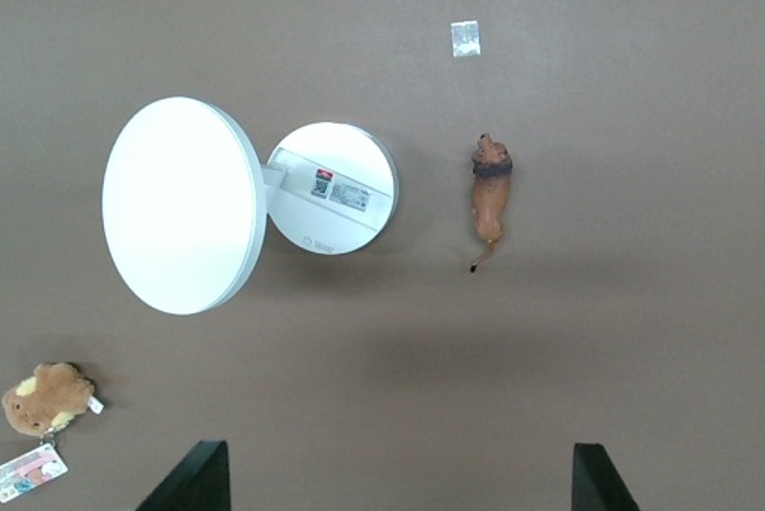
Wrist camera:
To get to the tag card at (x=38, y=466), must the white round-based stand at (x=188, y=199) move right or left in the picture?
Left.
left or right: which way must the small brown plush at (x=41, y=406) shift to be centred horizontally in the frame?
Right.
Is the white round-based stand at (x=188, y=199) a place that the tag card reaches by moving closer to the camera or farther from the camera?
Closer.
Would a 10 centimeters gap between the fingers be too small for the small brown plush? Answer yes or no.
No.
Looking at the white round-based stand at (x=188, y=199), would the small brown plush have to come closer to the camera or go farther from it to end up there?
Closer.
